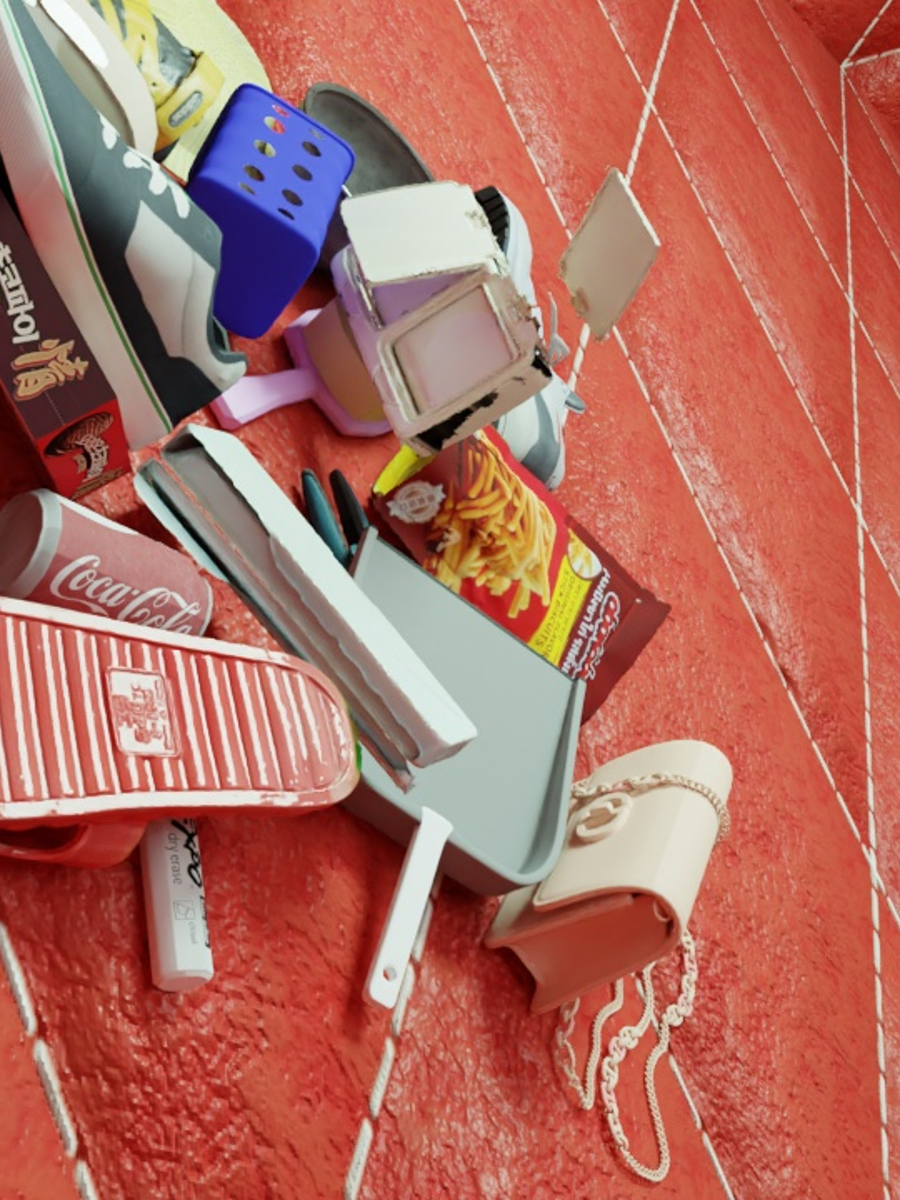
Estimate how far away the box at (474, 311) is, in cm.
85.0
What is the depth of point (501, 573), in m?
0.925
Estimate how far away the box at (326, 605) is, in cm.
72.2
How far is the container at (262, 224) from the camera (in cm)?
88.1
